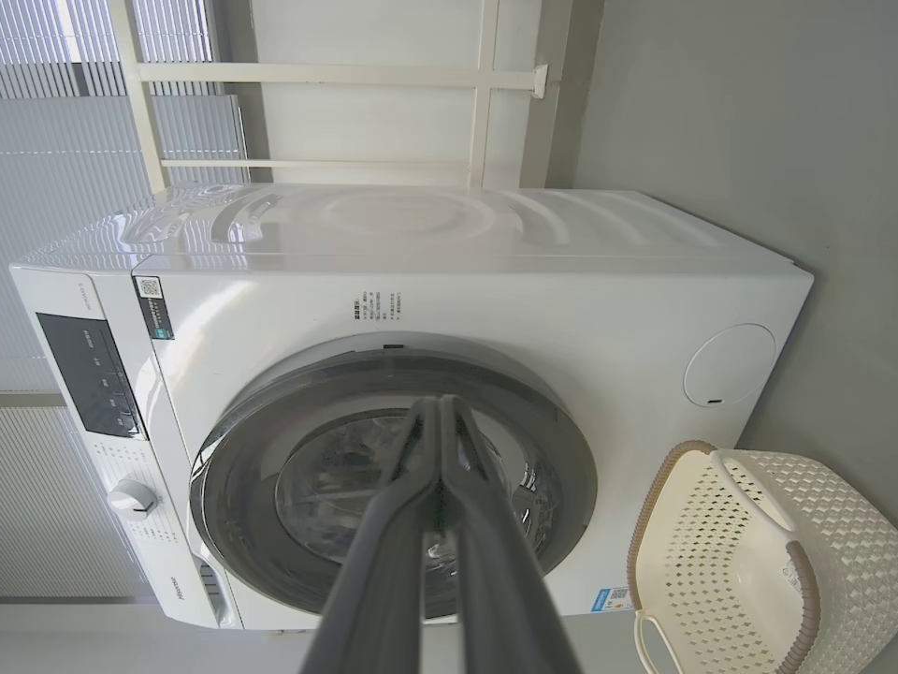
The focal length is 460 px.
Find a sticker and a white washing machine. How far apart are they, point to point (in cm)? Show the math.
Sticker: pixel (149, 291), depth ≈ 39.4 cm
White washing machine: pixel (253, 312), depth ≈ 41.1 cm
Offset in the image plane ≈ 8.6 cm
Depth offset = 41.1 - 39.4 = 1.7 cm
Straight-line distance = √(offset in the image plane² + depth offset²) = √(8.6² + 1.7²) = 8.8 cm
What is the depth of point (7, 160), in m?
1.061
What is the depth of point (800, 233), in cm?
48.0
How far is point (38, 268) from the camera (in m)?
0.388
